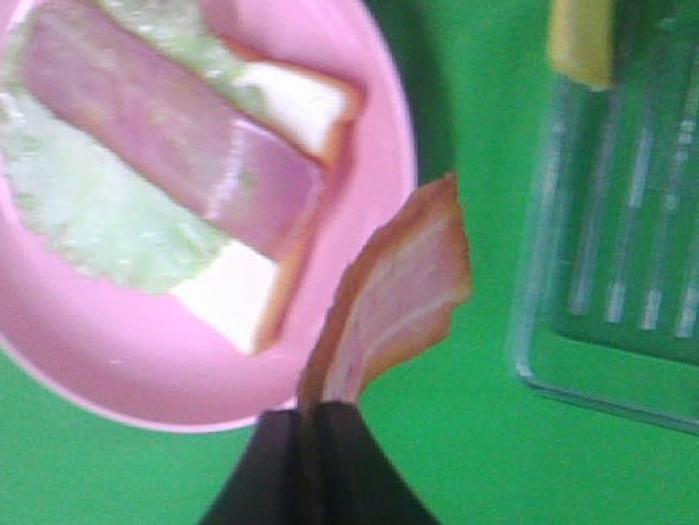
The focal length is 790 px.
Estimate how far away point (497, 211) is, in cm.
27.9
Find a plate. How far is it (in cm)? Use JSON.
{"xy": [124, 351], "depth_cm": 33.2}
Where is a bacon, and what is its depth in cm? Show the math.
Location: (109, 83)
Opposite edges: (32, 27), (307, 225)
Size in pixels = sqrt((307 - 32)^2 + (225 - 27)^2) = 339 px
Actual size: about 12.8 cm
Depth = focal length * actual size / size in pixels = 790 * 12.8 / 339 = 29.8 cm
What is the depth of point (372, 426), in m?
0.311
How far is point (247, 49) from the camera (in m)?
0.287
